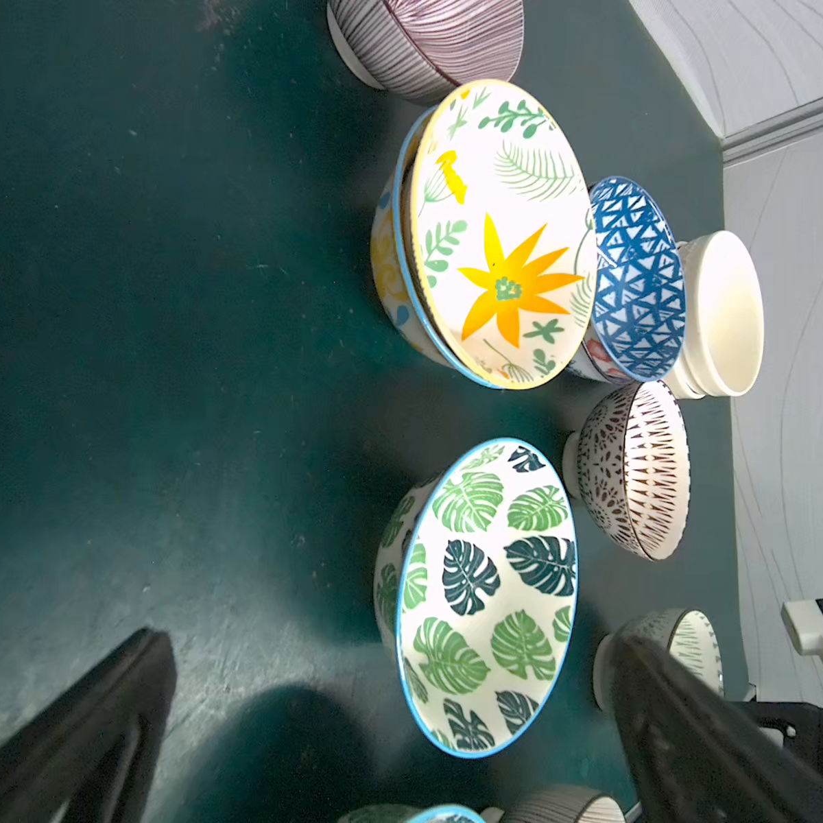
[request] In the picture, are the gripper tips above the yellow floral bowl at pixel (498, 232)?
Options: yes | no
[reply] no
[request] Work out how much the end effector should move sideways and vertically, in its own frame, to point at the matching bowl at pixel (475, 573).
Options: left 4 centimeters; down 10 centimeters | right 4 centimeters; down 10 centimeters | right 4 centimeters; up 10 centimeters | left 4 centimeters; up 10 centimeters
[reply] right 4 centimeters; down 10 centimeters
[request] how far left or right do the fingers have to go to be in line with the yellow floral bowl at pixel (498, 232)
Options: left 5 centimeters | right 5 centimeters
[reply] right 5 centimeters
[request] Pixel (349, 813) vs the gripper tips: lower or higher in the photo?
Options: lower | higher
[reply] lower
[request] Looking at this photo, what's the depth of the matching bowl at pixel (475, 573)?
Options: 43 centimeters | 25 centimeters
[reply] 25 centimeters
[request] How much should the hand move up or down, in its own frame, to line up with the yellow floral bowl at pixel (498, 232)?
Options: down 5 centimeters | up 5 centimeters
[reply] up 5 centimeters
